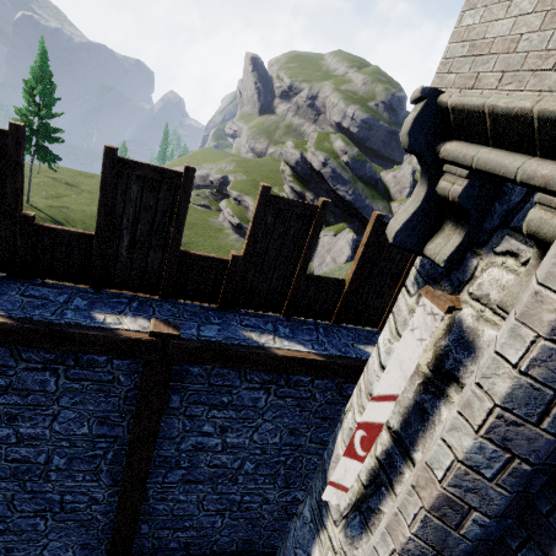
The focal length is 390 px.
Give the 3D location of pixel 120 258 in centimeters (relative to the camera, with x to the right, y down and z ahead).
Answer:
(-228, -28, 559)

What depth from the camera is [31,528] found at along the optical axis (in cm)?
618

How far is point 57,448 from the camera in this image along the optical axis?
18.3 ft

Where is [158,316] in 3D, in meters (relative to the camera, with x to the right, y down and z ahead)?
(-1.71, 0.55, 5.51)

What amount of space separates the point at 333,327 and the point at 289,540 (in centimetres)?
343

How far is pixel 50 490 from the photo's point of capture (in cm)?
592

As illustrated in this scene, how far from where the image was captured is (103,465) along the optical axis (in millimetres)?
5944

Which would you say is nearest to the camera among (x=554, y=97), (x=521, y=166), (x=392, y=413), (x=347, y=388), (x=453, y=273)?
(x=554, y=97)

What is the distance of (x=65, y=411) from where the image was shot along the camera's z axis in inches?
211

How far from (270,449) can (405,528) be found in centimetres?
401

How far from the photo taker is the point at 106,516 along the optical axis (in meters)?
6.45

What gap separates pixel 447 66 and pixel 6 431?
683cm

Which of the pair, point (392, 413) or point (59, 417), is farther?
point (59, 417)

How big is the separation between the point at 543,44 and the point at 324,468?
200 inches

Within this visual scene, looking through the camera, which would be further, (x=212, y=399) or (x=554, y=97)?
(x=212, y=399)

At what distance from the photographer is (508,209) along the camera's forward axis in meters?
3.30

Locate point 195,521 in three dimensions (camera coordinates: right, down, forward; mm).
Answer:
(-1517, 4454, 7021)

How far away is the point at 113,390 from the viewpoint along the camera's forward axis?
17.6 feet

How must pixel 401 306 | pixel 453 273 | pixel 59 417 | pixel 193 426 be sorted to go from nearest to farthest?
pixel 453 273
pixel 401 306
pixel 59 417
pixel 193 426

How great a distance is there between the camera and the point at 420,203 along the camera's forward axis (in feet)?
12.5

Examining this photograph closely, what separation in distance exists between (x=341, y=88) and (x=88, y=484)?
81.0 meters

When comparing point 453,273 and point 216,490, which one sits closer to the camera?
point 453,273

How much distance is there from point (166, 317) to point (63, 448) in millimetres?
2528
